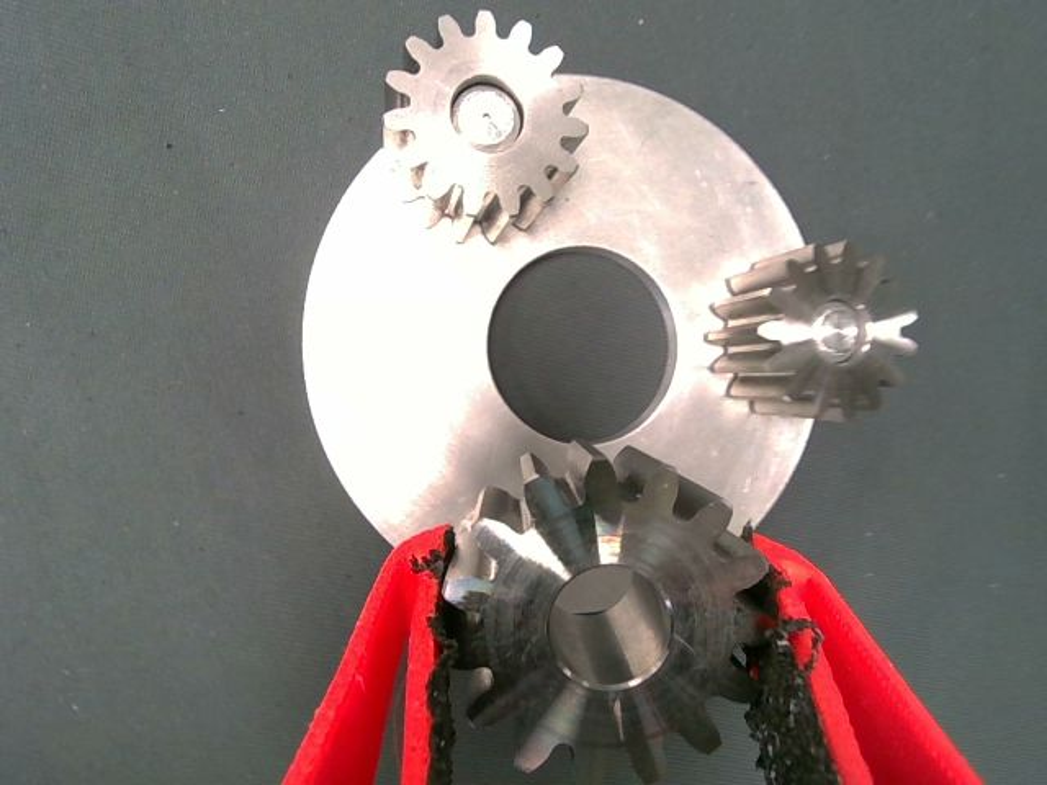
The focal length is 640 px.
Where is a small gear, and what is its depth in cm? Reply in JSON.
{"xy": [485, 134], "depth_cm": 13.8}
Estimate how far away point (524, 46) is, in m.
0.14
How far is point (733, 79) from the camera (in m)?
0.18
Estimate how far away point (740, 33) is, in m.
0.18
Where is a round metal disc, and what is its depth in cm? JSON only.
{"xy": [416, 426], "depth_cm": 16.1}
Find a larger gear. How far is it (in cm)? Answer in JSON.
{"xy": [573, 551], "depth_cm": 7.8}
